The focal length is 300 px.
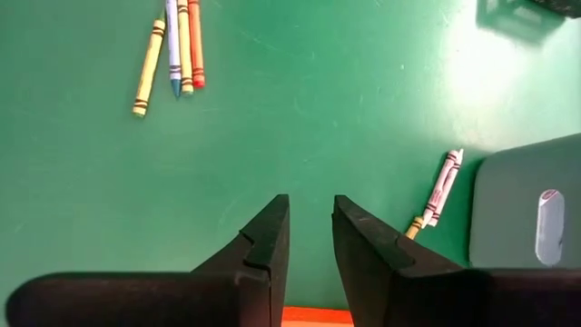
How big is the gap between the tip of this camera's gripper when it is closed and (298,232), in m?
0.167

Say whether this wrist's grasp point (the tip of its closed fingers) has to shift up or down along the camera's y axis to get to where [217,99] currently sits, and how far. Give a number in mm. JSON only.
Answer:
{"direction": "up", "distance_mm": 73}

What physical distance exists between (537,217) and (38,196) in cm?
40.0

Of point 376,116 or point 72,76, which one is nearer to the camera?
point 72,76

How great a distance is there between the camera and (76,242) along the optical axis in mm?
218

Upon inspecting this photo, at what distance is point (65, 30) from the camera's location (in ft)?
0.725

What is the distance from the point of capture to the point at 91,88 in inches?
8.85

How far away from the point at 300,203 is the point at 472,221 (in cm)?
19.9

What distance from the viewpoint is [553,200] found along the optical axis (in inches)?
9.60

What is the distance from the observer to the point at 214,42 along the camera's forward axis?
25.4cm

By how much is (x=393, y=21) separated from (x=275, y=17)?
0.131 m

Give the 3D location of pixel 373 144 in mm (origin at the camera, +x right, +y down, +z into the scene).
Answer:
(87, -18, 298)

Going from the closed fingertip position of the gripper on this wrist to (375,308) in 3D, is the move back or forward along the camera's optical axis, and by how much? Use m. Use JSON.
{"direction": "back", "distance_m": 0.039}

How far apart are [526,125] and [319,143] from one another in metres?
0.284

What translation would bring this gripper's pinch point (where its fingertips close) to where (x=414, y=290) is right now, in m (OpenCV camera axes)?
(0.013, 0.005, -0.055)

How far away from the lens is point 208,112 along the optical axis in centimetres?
25.1

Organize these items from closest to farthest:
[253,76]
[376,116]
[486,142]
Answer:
[253,76] < [376,116] < [486,142]

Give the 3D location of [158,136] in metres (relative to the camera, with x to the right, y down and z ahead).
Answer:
(-0.104, -0.021, 0.238)

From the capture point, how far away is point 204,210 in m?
0.247

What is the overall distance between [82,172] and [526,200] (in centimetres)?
37.6

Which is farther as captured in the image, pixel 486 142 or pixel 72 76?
pixel 486 142

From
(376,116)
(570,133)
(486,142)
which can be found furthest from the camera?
(570,133)

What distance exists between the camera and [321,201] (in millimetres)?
279

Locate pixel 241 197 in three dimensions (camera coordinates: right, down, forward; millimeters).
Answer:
(-40, 30, 256)

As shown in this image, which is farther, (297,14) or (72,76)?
(297,14)

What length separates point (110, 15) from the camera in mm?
230

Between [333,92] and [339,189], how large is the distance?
3.71 inches
